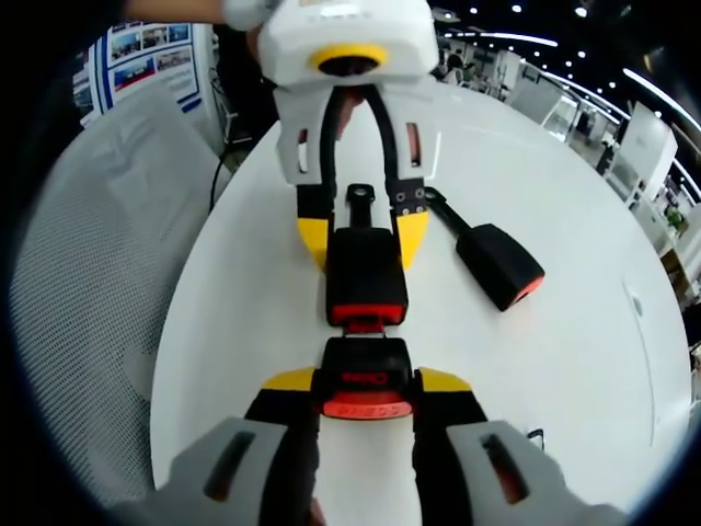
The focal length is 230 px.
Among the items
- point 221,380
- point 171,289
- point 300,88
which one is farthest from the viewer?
point 171,289

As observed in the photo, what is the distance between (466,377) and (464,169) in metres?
0.282

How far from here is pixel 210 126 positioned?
1462 millimetres

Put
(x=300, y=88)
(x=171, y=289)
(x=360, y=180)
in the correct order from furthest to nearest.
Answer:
(x=360, y=180), (x=171, y=289), (x=300, y=88)

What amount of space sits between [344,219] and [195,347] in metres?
0.168

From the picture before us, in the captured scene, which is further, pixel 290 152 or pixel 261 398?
pixel 290 152

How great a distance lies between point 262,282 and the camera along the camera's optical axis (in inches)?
6.61

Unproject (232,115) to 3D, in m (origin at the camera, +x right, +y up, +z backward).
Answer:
(-0.860, 1.041, -1.150)

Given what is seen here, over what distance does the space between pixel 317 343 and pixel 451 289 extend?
0.351 ft

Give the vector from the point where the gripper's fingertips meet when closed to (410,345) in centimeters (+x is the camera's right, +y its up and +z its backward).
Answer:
(2.9, 1.1, -1.7)

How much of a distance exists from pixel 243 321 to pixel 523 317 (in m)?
0.218

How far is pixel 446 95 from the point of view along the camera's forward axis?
710 millimetres

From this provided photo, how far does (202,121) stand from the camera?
1.350 meters

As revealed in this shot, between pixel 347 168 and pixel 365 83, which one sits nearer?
pixel 365 83

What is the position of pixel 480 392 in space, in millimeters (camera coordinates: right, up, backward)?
(80, -82, -121)

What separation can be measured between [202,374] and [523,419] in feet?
0.742

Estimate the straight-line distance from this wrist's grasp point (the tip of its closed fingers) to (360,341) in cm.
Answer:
2.5

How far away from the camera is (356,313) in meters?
0.132

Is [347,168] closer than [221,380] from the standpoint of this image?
No

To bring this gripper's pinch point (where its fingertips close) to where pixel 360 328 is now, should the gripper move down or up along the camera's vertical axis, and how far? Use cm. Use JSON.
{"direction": "up", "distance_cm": 2.7}

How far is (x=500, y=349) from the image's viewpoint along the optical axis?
139mm

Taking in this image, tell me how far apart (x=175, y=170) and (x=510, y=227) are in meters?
0.381

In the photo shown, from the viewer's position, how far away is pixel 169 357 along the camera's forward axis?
122 millimetres

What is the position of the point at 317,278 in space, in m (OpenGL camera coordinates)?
(-0.031, -0.008, -0.172)

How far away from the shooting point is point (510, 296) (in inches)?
5.53

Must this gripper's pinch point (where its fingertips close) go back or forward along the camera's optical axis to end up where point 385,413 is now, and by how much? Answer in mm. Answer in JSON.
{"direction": "back", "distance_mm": 31}

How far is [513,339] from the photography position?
143 mm
